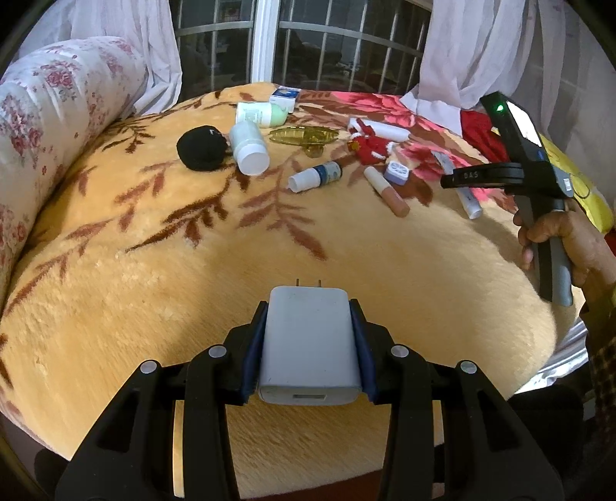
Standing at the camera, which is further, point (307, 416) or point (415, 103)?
point (415, 103)

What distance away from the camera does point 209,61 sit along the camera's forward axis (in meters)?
0.487

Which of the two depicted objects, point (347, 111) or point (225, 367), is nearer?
point (225, 367)

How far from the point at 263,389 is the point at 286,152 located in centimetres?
28.7

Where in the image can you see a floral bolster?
(42, 115)

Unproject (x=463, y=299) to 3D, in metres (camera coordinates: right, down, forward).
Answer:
(0.114, 0.036, 0.147)

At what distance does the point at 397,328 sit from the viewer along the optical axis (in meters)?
0.127

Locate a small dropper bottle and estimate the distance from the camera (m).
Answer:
(316, 175), 0.250 m

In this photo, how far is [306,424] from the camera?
3.62 inches

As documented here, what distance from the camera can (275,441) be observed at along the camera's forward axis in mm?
85

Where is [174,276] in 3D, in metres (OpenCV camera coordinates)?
(-0.091, 0.017, 0.141)

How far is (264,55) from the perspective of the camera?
42.8 centimetres

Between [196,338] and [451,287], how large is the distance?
0.576ft

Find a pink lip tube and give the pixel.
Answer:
(387, 190)

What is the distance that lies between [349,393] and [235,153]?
10.02 inches

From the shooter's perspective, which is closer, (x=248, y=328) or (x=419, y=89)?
(x=248, y=328)

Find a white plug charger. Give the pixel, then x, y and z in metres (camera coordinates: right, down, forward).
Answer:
[310, 347], at (0.000, 0.038, 0.088)

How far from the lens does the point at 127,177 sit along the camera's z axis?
223 mm

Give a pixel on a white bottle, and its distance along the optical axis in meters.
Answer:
(249, 148), 0.238 meters

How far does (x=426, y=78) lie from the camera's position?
456 mm

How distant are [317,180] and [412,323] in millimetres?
179

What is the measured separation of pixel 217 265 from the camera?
15.4cm

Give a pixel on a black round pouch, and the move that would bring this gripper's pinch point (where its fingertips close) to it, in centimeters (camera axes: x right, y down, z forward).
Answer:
(200,148), offset (-12.0, -14.7, 9.3)
